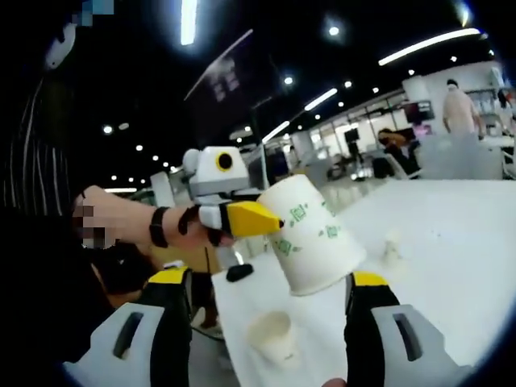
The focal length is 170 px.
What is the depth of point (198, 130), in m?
0.804
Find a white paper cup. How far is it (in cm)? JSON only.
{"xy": [318, 253], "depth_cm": 11.1}
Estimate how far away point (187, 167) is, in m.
0.226
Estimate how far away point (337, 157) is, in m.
5.553
